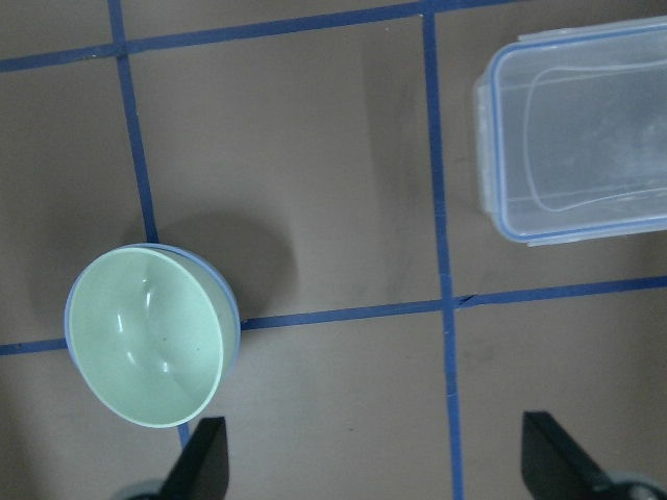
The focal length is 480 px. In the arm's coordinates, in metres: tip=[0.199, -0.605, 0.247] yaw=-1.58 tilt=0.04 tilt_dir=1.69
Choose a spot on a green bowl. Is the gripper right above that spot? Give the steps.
Green bowl: at (151, 313)
Going straight down, the gripper lands at: (361, 283)
Offset right in the image ≈ -0.178 m
Offset up in the image ≈ -0.022 m
Image right, in the arm's axes = (cos(yaw), sin(yaw)) = (cos(-1.58), sin(-1.58)) = (-0.009, -1.000)
Image up, in the arm's axes = (-sin(yaw), cos(yaw)) = (1.000, -0.009)
Move = offset right × image right + offset up × image up = -0.178 × (-0.009, -1.000) + (-0.022) × (1.000, -0.009) = (-0.020, 0.178) m
New position = tip + move = (0.199, -0.605) + (-0.020, 0.178) = (0.179, -0.427) m
Distance to move = √((-0.020)² + 0.178²) = 0.179 m
Lined up (within 0.02 m)? 0.179 ≥ 0.02, so no
